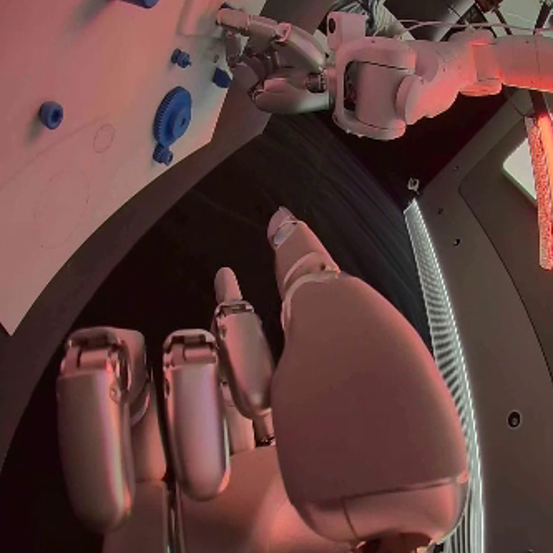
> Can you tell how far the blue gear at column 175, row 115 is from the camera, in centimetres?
22.5cm
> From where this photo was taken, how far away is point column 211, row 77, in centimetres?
27.0cm
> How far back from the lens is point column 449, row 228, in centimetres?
171.7cm
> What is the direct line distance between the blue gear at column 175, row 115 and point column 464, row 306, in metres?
1.807m
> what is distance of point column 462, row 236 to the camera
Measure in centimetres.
154.1cm
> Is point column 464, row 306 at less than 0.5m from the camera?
no
